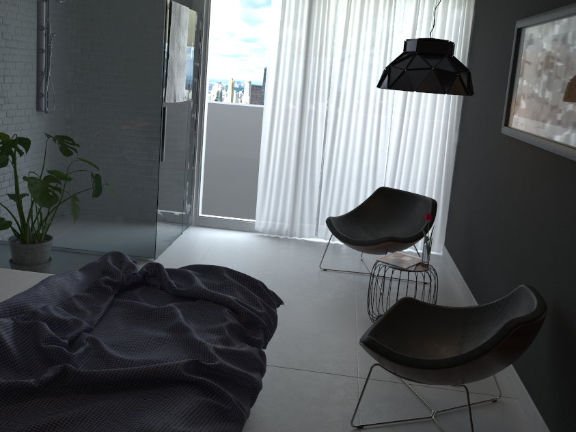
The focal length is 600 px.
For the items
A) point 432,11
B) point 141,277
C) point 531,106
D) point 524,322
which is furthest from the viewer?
point 432,11

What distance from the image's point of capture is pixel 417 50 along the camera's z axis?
11.9 ft

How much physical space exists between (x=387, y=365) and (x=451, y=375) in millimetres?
289

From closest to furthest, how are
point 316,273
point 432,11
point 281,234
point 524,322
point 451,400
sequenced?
point 524,322 → point 451,400 → point 316,273 → point 432,11 → point 281,234

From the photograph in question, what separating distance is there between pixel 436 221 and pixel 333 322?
2.16 metres

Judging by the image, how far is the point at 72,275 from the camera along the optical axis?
9.67 ft

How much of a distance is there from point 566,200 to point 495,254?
122cm

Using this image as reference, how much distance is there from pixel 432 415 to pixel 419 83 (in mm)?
1827

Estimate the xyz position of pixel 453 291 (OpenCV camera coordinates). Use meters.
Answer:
(1.32, 0.60, 4.92)

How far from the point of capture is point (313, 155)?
5775 millimetres

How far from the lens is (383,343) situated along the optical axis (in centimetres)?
308

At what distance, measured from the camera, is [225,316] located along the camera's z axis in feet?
8.54

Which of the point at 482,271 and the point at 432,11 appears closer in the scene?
the point at 482,271

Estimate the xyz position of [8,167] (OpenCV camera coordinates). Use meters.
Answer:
(-2.33, -0.40, 4.95)

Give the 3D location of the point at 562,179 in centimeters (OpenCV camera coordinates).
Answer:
(133, -18, 296)

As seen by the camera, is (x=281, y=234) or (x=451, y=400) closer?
(x=451, y=400)

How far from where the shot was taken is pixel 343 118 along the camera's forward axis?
571 cm

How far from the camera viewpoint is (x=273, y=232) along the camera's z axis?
6.01m

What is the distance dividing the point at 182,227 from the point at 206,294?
3179mm

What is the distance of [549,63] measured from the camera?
10.7ft

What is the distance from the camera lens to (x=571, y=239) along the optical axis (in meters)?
2.80

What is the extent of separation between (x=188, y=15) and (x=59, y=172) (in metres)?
1.77

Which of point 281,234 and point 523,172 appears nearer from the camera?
point 523,172
